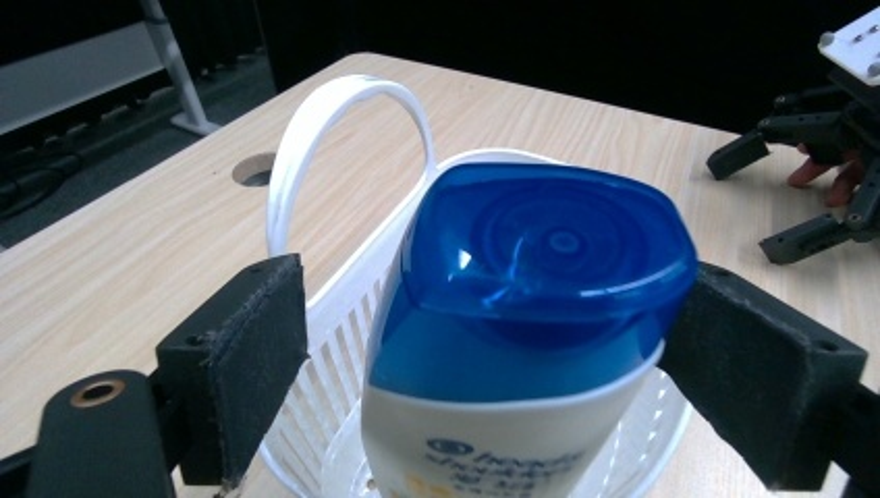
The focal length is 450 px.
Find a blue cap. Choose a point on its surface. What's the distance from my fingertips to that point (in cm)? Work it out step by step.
Where the fingertips would meet: pixel (478, 279), depth ≈ 11.4 cm
Blue cap: pixel (542, 274), depth ≈ 6.5 cm
Ahead = object depth - fingertip depth = 6.5 - 11.4 = -4.9 cm
Right of the fingertips ≈ 0.5 cm
Down from the fingertips ≈ -0.4 cm
Total distance = √(ahead² + right² + down²) = √((-4.9)² + 0.5² + (-0.4)²) = 4.9 cm
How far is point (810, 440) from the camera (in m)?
0.07
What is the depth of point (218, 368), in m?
0.07
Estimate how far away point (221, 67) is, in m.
2.05
